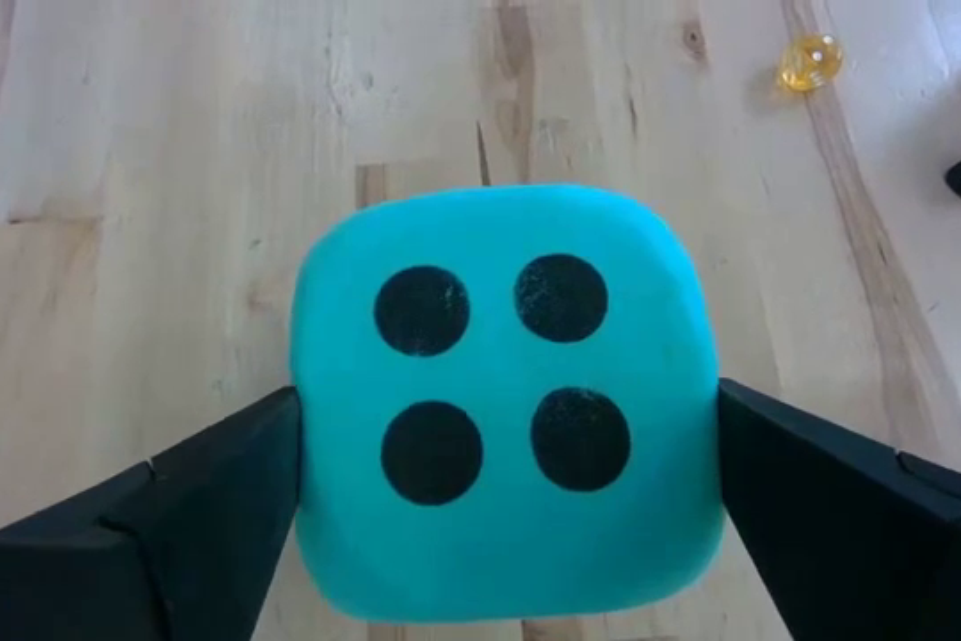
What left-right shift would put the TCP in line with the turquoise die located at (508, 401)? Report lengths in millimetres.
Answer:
3 mm to the left
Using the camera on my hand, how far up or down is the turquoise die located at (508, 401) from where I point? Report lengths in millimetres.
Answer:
7 mm up
